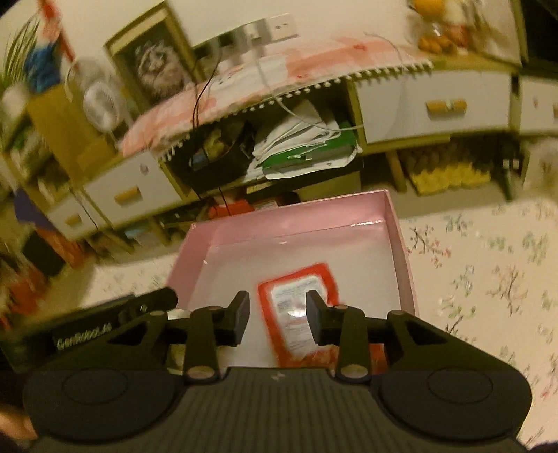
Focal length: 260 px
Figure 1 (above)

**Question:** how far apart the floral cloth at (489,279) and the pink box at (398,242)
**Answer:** 10.7 cm.

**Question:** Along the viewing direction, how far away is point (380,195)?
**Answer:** 26.1 cm.

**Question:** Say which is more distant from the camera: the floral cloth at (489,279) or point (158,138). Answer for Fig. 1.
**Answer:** Point (158,138).

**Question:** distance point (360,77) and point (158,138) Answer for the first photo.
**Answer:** 52.5 cm.

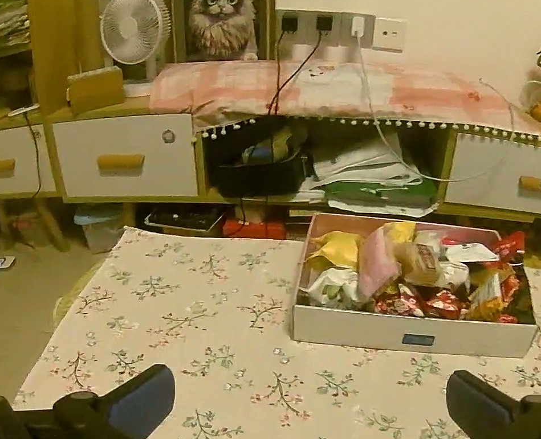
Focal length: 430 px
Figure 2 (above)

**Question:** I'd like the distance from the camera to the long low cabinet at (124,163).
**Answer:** 94.6 cm.

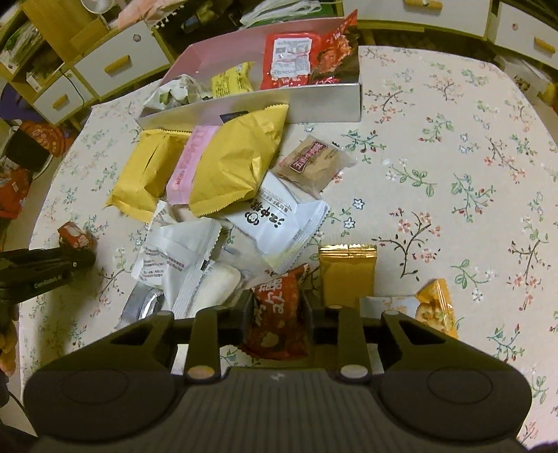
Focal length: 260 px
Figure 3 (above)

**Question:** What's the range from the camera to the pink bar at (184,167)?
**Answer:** 22.5 cm.

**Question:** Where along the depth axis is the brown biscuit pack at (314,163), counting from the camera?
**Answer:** 19.3 cm.

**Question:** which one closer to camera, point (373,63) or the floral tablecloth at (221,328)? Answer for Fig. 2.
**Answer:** The floral tablecloth at (221,328).

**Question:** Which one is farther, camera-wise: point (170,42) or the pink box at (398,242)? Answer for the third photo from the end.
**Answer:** Point (170,42).

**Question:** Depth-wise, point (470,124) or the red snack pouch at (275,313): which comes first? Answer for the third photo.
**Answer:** The red snack pouch at (275,313).

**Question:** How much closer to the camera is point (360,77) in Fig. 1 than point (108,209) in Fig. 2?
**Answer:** 58.7 cm.

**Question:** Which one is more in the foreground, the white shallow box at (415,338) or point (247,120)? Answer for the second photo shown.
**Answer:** The white shallow box at (415,338).

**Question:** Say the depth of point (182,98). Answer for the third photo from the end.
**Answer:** 62.0 cm.

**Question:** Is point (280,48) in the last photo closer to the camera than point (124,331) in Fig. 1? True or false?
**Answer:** False.

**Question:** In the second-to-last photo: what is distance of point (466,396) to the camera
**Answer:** 11.0 cm.

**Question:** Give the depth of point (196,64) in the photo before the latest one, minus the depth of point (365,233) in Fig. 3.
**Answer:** 79.9 cm.

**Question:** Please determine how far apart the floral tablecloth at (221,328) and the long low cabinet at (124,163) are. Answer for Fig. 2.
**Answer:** 64.7 cm.

